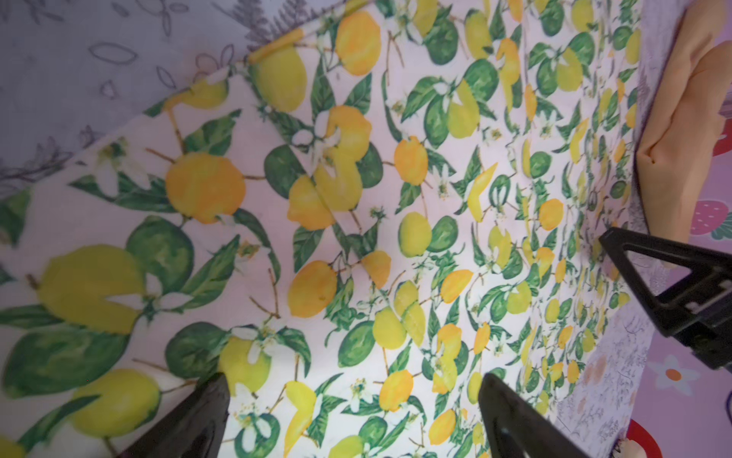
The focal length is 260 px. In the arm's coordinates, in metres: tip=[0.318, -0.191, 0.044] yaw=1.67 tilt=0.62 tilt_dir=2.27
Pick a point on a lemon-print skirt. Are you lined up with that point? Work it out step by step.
Lemon-print skirt: at (331, 233)
Spot straight below the gripper: (318, 345)
Offset right in the picture: about 0.007 m
Offset up in the picture: about 0.050 m
Picture right, in the arm's axes = (cos(yaw), sin(yaw)) = (cos(1.67), sin(1.67)) = (-0.099, 0.995)
Picture up, in the arm's axes = (-sin(yaw), cos(yaw)) = (-0.995, -0.099)
Move = offset right * picture right + offset up * picture up = 0.007 * (-0.099, 0.995) + 0.050 * (-0.995, -0.099) = (-0.050, 0.002) m
Target = tip + move = (0.318, -0.191) + (-0.050, 0.002) = (0.268, -0.189) m
Distance to move = sqrt((-0.050)^2 + 0.002^2) = 0.050 m
Lined up (within 0.02 m)? 0.050 >= 0.02, so no
